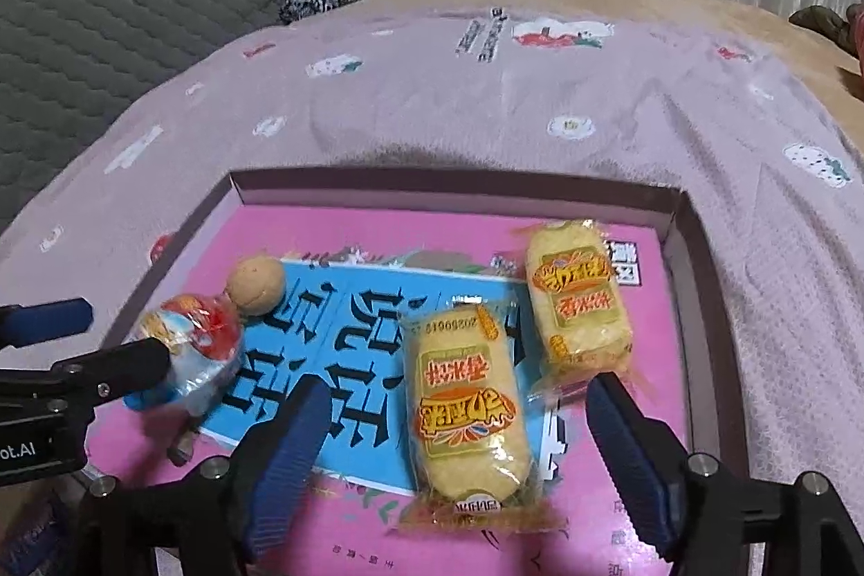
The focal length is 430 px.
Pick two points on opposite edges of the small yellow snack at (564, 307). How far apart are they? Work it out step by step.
Actual span: about 3.8 cm
Opposite edges: (534, 311), (622, 302)
Span in pixels = sqrt((622 - 534)^2 + (311 - 302)^2) = 88 px
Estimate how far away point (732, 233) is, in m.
0.222
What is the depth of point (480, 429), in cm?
13.6
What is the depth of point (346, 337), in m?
0.200
